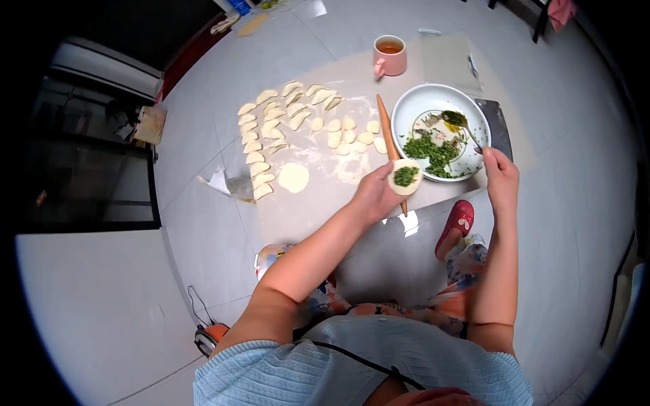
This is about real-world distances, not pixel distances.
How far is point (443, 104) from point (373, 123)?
196mm

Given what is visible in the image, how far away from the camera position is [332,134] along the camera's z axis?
1.666 ft

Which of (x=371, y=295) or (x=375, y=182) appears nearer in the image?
(x=375, y=182)

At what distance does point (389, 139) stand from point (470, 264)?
389mm

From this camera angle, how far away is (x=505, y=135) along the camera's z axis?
39.2 cm

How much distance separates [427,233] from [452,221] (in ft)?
0.38

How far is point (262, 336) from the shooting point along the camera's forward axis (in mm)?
212

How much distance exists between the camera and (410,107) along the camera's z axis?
0.44m

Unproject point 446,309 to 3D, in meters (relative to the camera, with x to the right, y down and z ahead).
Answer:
(0.252, 0.224, 0.379)

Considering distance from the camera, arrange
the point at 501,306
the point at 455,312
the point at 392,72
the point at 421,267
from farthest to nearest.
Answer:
1. the point at 421,267
2. the point at 392,72
3. the point at 455,312
4. the point at 501,306

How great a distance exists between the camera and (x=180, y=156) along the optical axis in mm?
1186

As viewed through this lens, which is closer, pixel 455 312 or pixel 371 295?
pixel 455 312

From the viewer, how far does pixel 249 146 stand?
565 millimetres

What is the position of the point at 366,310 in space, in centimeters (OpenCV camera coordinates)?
(7.9, 24.1, 45.1)

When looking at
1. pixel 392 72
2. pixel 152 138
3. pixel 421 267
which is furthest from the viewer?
pixel 152 138

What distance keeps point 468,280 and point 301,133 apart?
1.831ft

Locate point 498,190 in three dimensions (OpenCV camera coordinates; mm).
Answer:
(249, -29, 243)

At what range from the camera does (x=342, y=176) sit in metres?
0.51

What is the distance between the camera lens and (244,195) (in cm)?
77.2

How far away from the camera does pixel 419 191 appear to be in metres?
0.45

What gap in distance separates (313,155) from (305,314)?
0.39 m

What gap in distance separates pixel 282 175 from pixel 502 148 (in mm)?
597
